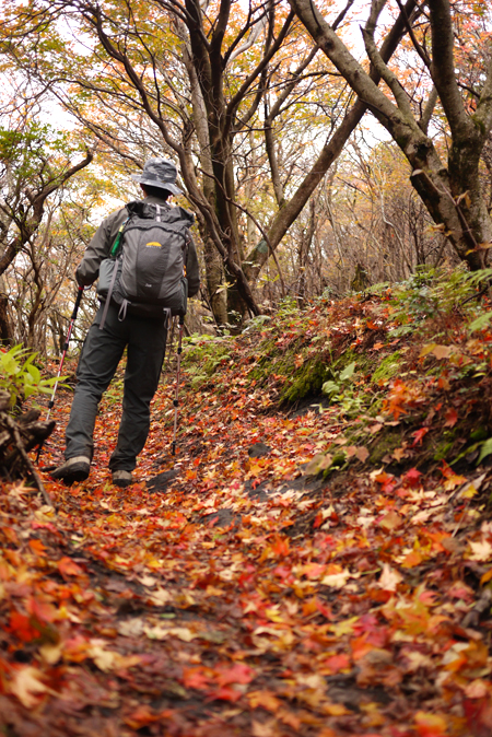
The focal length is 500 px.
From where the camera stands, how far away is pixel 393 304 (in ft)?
17.3

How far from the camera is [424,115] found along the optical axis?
7750 mm

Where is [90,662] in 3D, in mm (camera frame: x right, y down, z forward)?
(-460, 867, 1476)

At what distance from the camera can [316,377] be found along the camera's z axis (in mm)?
5238

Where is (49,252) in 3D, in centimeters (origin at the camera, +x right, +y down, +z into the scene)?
(-607, -360, 1545)

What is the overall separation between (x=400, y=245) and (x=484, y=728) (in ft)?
28.2

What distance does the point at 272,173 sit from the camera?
488 inches

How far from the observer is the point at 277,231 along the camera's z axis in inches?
351

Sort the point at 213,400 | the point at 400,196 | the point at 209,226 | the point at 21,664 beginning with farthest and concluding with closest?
the point at 400,196, the point at 209,226, the point at 213,400, the point at 21,664

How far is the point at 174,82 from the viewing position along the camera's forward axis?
508 inches

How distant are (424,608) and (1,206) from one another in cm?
1142

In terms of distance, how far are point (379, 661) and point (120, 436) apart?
3447 mm

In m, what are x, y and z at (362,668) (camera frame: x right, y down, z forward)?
(0.38, 0.98, 1.64)

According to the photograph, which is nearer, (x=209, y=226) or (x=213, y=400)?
(x=213, y=400)

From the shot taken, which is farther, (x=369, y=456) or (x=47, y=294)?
(x=47, y=294)

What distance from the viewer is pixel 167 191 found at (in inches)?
184

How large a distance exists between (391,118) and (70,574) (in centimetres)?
508

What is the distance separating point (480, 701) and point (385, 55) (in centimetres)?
844

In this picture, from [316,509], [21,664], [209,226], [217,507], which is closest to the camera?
[21,664]

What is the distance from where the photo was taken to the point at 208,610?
2.06 metres

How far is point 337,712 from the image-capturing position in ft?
4.68

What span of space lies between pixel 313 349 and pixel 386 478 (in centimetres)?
270
